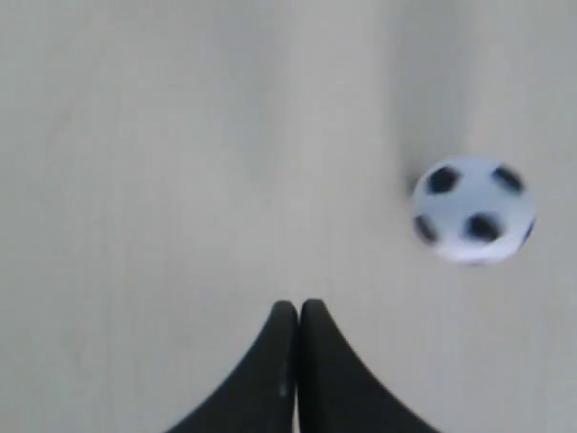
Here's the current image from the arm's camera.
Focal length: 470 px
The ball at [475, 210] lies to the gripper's right.
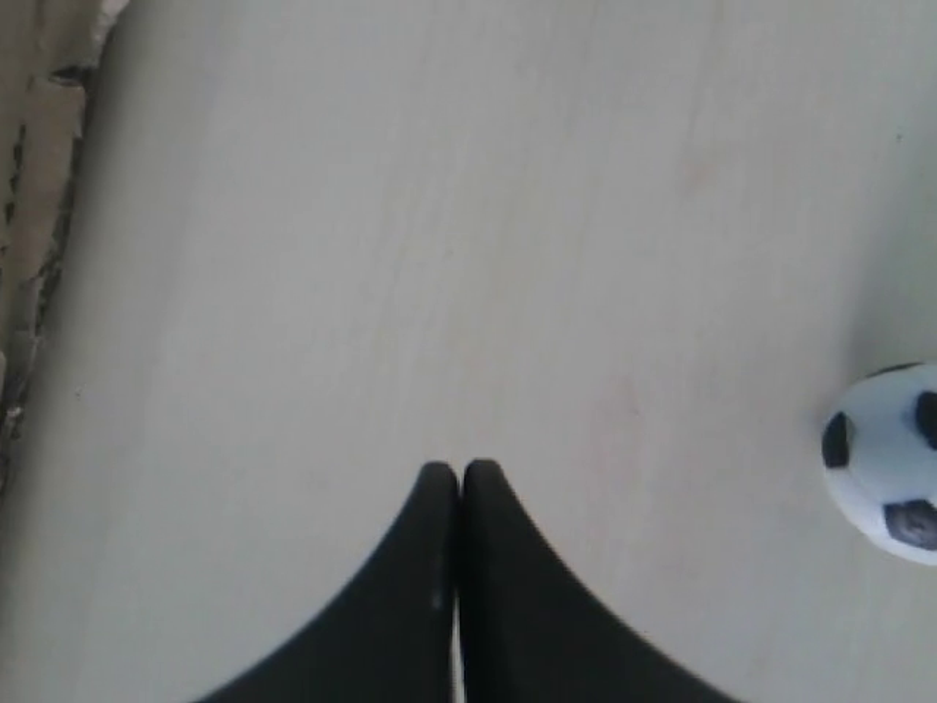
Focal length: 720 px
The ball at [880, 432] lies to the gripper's right.
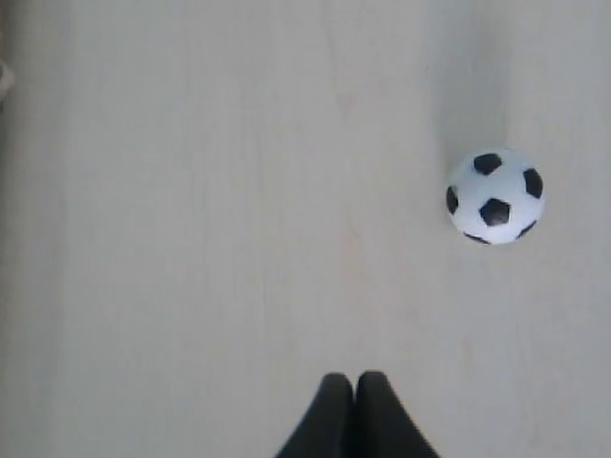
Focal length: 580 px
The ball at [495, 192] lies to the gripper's right.
